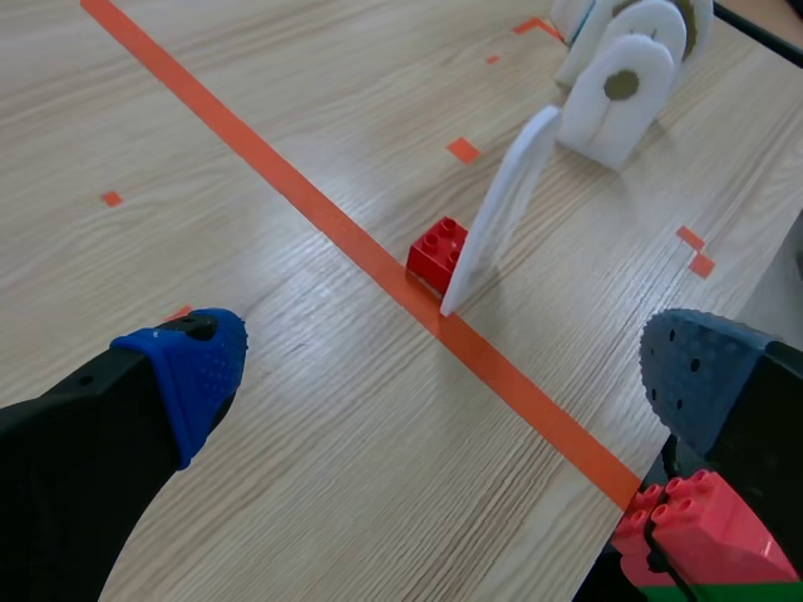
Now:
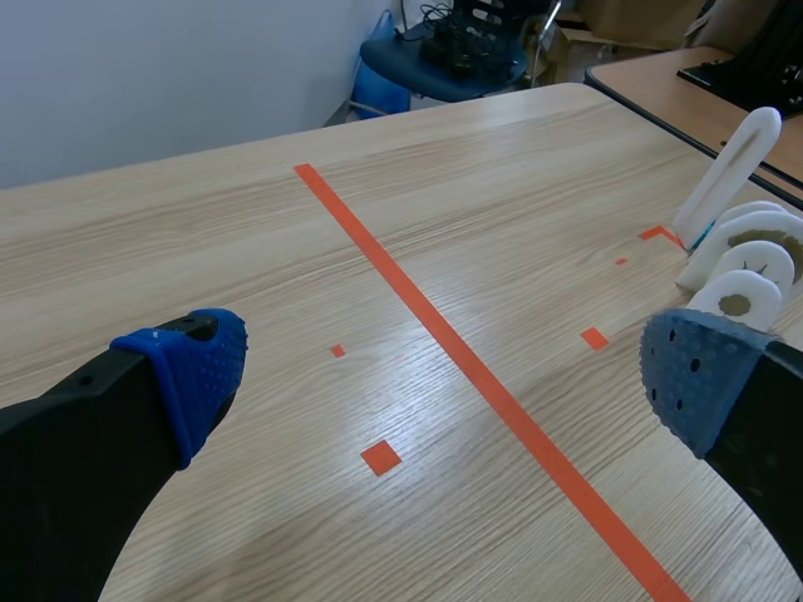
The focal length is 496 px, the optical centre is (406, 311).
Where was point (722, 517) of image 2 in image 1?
[613, 333]
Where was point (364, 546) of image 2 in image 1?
hidden
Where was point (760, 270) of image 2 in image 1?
[650, 36]
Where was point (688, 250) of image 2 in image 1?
[568, 43]
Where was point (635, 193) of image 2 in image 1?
out of view
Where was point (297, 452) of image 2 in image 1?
[55, 341]
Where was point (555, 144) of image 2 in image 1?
out of view
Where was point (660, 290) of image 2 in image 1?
[538, 89]
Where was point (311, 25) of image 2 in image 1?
out of view
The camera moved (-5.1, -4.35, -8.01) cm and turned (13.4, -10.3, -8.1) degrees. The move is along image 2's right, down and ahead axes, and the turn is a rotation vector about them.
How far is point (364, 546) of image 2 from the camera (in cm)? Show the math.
Same point in image 1: hidden, so can't triangulate
Depth by eye ≈ 28.5 cm
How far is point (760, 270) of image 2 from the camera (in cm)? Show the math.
Same point in image 1: (650, 36)
Lens distortion: small
With the camera's turn undone = (650, 36) rotated by (-13.4, 10.3, 8.1) degrees = (774, 193)
Shift in y = 193 - 270 = -77 px
Pixels from centre = 193 - 311 = -118 px
Depth = (focal length * move down - pixels from centre * move ahead) / shift = (496 * (-4.35) - (-118) * (-8.01)) / (-77) = (-2157.6 - 945.18) / (-77) = -3102.78 / (-77) = 40.3 cm
